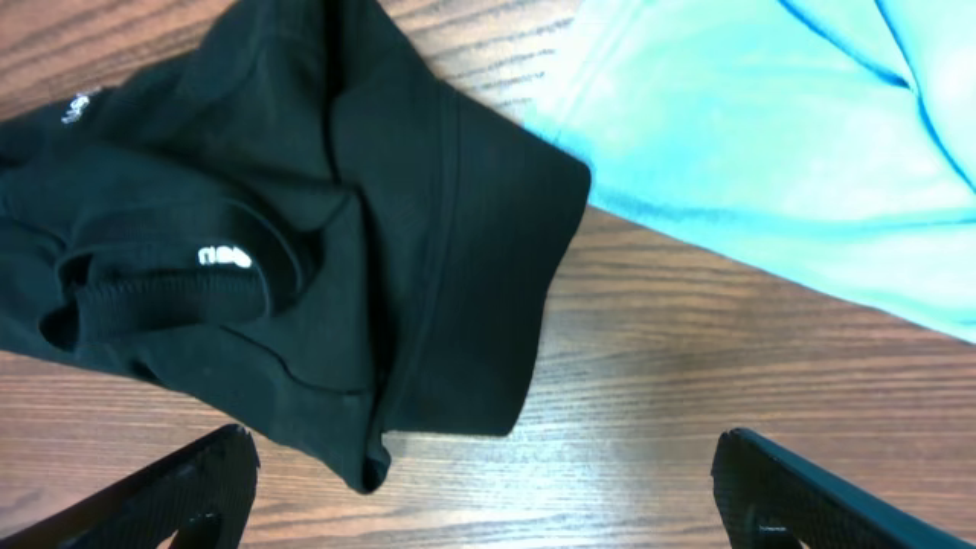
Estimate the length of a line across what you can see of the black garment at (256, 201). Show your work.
Real size ≈ 26.5 cm
Edges: (33, 112), (540, 315)
Size in the image = sqrt((540 - 33)^2 + (315 - 112)^2) = 546 px
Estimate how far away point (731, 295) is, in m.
0.21
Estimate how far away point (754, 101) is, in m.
0.19
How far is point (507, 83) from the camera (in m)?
0.21
